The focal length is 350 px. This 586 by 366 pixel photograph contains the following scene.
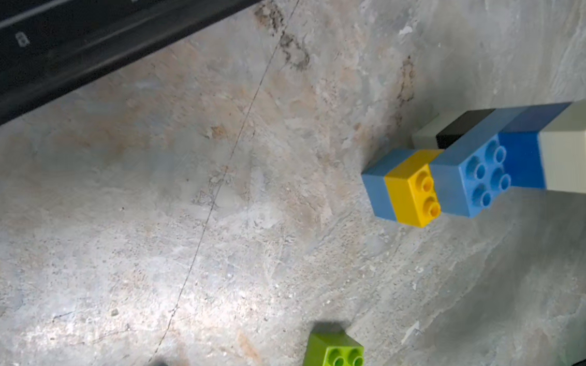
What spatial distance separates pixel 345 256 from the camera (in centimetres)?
23.6

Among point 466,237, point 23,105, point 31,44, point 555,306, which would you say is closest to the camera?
point 31,44

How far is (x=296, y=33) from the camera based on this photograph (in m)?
0.203

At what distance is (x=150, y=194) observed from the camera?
0.550ft

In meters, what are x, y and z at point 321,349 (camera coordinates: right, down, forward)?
(0.017, 0.099, 0.215)

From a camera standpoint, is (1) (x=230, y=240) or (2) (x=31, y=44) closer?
(2) (x=31, y=44)

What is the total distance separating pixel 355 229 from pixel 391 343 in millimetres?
98

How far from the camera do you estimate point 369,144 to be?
23.7 cm

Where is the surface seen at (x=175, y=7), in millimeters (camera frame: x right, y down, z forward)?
(-44, -60, 130)

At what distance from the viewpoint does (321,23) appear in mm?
211

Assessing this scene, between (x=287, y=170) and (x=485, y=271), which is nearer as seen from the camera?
(x=287, y=170)

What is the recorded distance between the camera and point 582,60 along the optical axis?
0.350m

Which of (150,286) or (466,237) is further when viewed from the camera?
(466,237)

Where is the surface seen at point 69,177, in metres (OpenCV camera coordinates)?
(-0.102, -0.002, 0.149)

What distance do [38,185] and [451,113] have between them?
25.7 cm

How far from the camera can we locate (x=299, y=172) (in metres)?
0.212

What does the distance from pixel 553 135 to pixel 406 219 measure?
0.254ft

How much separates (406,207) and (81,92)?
0.182m

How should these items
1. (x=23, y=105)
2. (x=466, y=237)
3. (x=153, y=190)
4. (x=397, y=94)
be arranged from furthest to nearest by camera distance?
(x=466, y=237)
(x=397, y=94)
(x=153, y=190)
(x=23, y=105)

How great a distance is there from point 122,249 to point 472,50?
26.7cm

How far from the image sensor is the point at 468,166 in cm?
19.8

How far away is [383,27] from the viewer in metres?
0.234

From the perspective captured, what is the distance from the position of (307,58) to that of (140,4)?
104 mm
